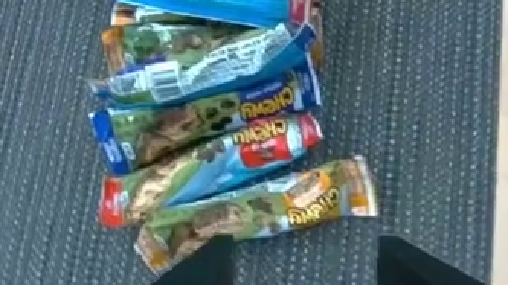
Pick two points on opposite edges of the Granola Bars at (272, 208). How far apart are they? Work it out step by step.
Physical span ~ 13.6 cm
Endpoints: (136, 244), (373, 183)
Span in the image = sqrt((373 - 136)**2 + (244 - 183)**2) = 245 px
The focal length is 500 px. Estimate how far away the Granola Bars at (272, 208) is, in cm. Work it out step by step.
Distance = focal length * physical span / span in the image = 500 * 13.6 / 245 = 27.8 cm
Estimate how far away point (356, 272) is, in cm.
28.6
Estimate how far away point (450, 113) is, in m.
0.300
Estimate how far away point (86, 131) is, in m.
0.313
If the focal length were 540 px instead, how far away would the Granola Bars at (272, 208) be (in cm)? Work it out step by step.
Distance = focal length * physical span / span in the image = 540 * 13.6 / 245 = 30.0 cm
